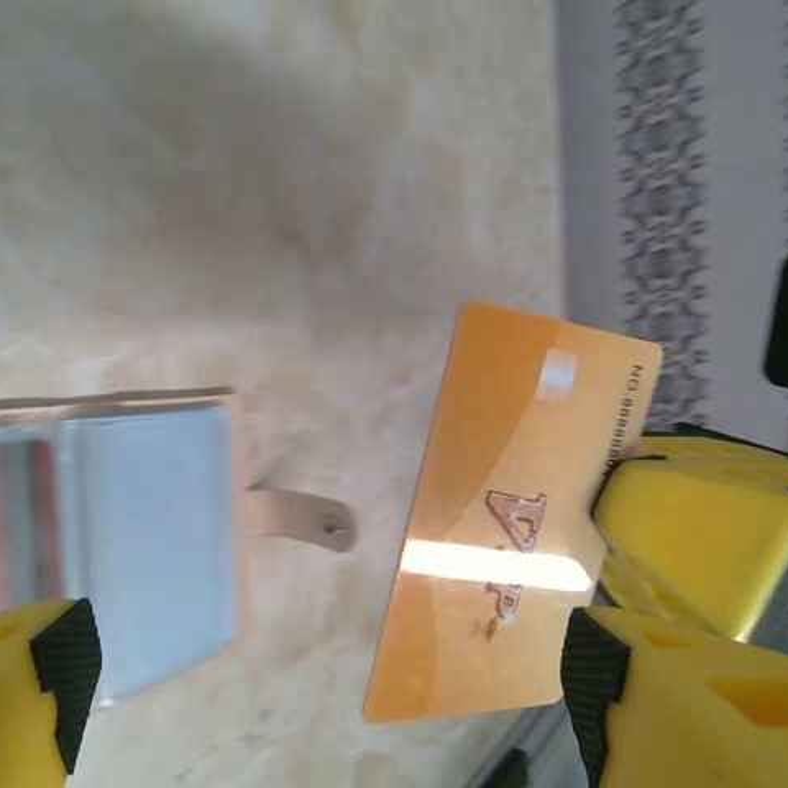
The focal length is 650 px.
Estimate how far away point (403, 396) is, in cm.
37.4
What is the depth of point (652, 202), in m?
0.606
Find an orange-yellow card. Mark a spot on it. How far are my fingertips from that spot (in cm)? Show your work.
Where the fingertips would meet: at (331, 635), depth ≈ 9.4 cm
Orange-yellow card: at (542, 398), depth ≈ 12.6 cm
Ahead = object depth - fingertip depth = 12.6 - 9.4 = 3.2 cm
Right of the fingertips ≈ 4.1 cm
Down from the fingertips ≈ -3.5 cm
Straight-line distance = sqrt(ahead^2 + right^2 + down^2) = sqrt(3.2^2 + 4.1^2 + (-3.5)^2) = 6.3 cm
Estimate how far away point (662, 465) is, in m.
0.137
